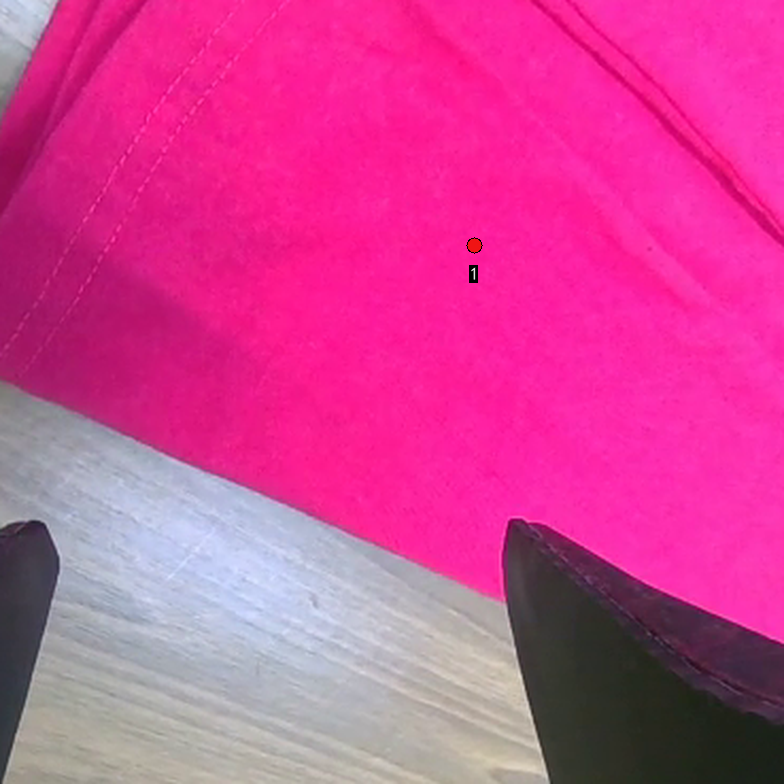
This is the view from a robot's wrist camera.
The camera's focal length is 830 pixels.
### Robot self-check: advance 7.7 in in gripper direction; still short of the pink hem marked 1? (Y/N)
N

